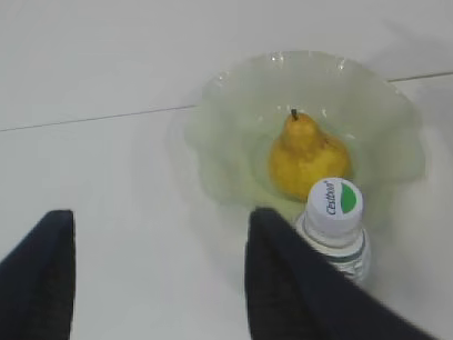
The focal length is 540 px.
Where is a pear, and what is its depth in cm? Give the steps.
Pixel: (305, 156)
Endpoints: (291, 196), (324, 133)
Span in pixels = sqrt((324 - 291)^2 + (196 - 133)^2) = 71 px
Real span ≈ 6.7 cm
Depth = focal length * real span / span in pixels = 540 * 6.7 / 71 = 51.0 cm
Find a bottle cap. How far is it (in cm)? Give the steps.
Pixel: (334, 202)
Endpoints: (334, 178), (334, 237)
Span in pixels = 237 - 178 = 59 px
Real span ≈ 3.6 cm
Depth = focal length * real span / span in pixels = 540 * 3.6 / 59 = 32.9 cm
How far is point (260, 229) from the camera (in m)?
0.107
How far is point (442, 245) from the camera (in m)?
0.484
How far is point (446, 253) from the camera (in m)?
0.479
